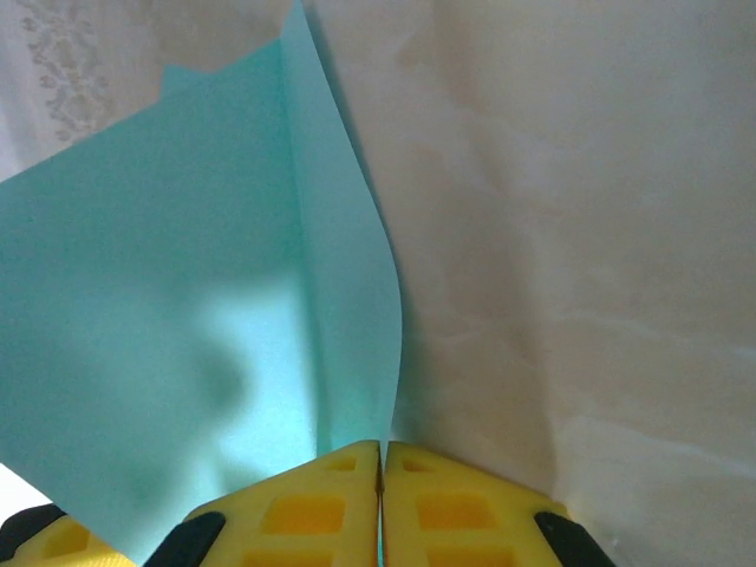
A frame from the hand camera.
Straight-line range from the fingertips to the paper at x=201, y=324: 0.053m.
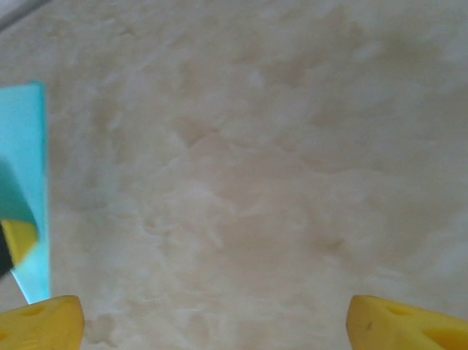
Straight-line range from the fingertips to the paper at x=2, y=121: 0.228m.
